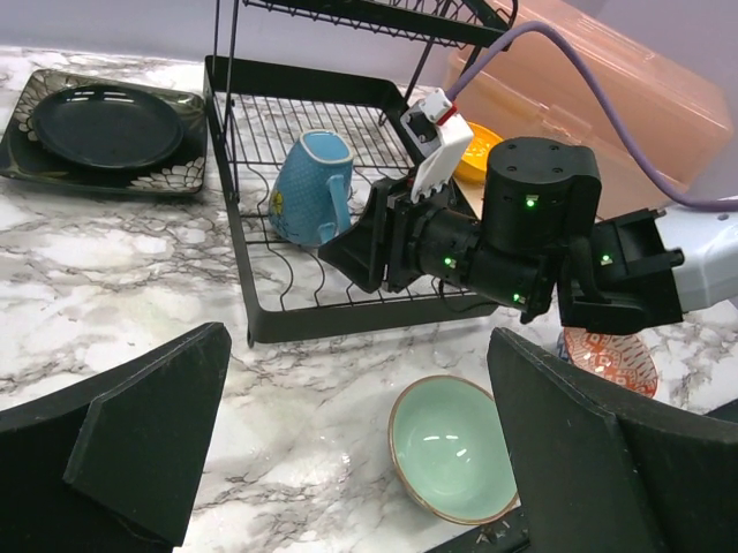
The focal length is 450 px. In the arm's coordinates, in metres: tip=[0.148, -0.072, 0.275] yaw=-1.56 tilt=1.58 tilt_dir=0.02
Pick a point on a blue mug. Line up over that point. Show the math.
Blue mug: at (308, 201)
Spot straight below the gripper: (259, 522)
Offset right in the image ≈ -0.006 m, ignoring height (the point only appears right of the landing spot because of the viewpoint)
Offset up in the image ≈ 0.269 m
Image right, in the arm's axes = (cos(yaw), sin(yaw)) = (cos(-1.56), sin(-1.56)) = (0.011, -1.000)
Image up, in the arm's axes = (-sin(yaw), cos(yaw)) = (1.000, 0.011)
Move = offset right * image right + offset up * image up = -0.006 * (0.011, -1.000) + 0.269 * (1.000, 0.011) = (0.269, 0.009) m
Goal = tip + move = (0.148, -0.072) + (0.269, 0.009) = (0.417, -0.063) m
Distance to move = sqrt(0.269^2 + 0.009^2) = 0.269 m
Lined up already (within 0.02 m)? 0.269 >= 0.02, so no
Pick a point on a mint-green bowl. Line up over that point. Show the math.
Mint-green bowl: at (446, 440)
Spot straight below the gripper: (259, 522)
Offset right in the image ≈ 0.155 m
Offset up in the image ≈ 0.074 m
Image right, in the arm's axes = (cos(yaw), sin(yaw)) = (cos(-1.56), sin(-1.56)) = (0.011, -1.000)
Image up, in the arm's axes = (-sin(yaw), cos(yaw)) = (1.000, 0.011)
Move = offset right * image right + offset up * image up = 0.155 * (0.011, -1.000) + 0.074 * (1.000, 0.011) = (0.076, -0.154) m
Goal = tip + move = (0.148, -0.072) + (0.076, -0.154) = (0.224, -0.226) m
Distance to move = sqrt(0.076^2 + (-0.154)^2) = 0.172 m
Lined up already (within 0.02 m)? 0.172 >= 0.02, so no
